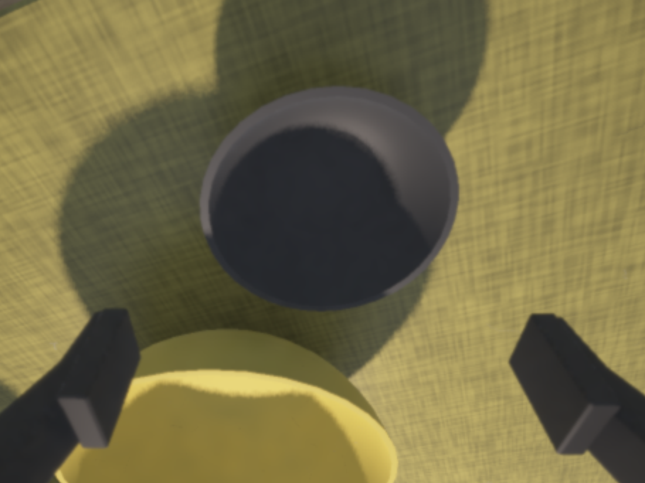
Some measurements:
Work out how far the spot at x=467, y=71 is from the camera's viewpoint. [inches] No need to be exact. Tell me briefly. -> Approximately 6 in.
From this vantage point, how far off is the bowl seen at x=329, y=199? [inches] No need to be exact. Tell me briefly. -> 7 in.
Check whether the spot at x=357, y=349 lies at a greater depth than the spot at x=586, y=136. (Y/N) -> Y.
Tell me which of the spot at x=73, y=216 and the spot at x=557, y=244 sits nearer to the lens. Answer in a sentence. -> The nearer one is the spot at x=73, y=216.
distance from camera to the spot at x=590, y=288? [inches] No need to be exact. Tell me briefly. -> 9 in.
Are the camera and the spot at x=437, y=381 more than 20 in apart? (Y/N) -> N.
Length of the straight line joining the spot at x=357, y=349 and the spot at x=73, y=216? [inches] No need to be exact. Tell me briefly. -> roughly 6 in
